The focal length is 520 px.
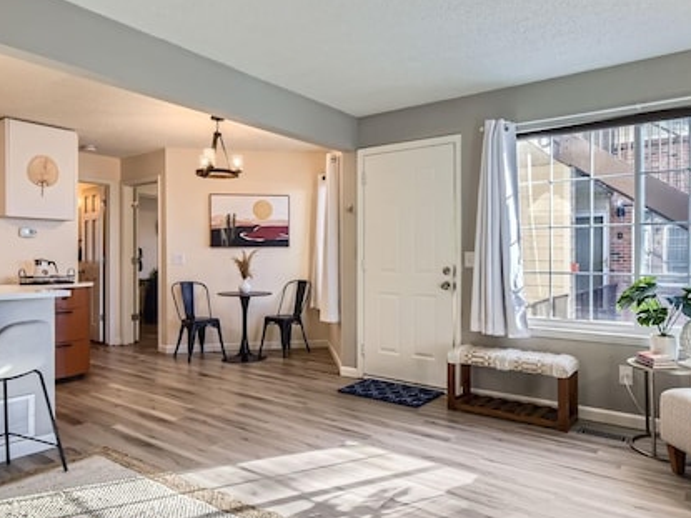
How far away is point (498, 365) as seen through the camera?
3822 mm

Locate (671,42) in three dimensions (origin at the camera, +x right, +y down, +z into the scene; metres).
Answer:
(2.09, -1.39, 3.21)

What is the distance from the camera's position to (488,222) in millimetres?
4079

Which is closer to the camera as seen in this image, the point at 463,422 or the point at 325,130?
the point at 463,422

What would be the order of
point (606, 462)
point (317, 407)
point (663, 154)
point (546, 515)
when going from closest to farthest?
point (546, 515) → point (606, 462) → point (663, 154) → point (317, 407)

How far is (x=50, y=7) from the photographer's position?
277cm

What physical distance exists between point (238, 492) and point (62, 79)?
3307 mm

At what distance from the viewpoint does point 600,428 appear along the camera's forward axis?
3.57 m

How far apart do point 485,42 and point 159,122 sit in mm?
3465

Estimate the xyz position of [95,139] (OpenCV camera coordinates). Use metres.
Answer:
(-2.90, -1.40, 6.15)

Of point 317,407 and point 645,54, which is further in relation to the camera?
point 317,407

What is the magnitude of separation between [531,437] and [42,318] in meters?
3.40

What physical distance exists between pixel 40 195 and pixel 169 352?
7.67 ft

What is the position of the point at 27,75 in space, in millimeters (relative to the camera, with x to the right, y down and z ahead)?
(-2396, -1386, 4004)

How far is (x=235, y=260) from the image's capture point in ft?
22.2

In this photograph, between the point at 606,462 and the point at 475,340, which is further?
the point at 475,340

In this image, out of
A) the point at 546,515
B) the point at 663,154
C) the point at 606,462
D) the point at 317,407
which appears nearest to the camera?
the point at 546,515

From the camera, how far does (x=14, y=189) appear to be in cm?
528

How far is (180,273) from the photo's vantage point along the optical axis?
6.66 metres

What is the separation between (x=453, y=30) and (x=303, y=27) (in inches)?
35.6

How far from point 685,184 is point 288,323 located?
178 inches

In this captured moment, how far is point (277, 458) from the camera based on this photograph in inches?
125

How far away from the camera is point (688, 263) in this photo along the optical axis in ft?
11.4
